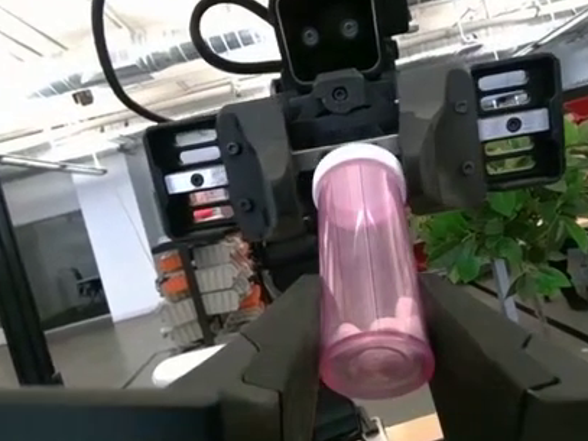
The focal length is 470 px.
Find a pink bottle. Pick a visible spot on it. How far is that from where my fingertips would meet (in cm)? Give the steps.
Where the fingertips would meet: at (366, 291), depth ≈ 10.9 cm
Pink bottle: at (379, 360), depth ≈ 9.8 cm
Forward = object depth − fingertip depth = 9.8 − 10.9 = -1.1 cm
Right of the fingertips ≈ 0.2 cm
Down from the fingertips ≈ 1.3 cm
Distance = √(forward² + right² + down²) = √((-1.1)² + 0.2² + 1.3²) = 1.7 cm
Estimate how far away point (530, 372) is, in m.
0.06
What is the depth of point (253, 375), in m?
0.06
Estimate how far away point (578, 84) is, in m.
4.72
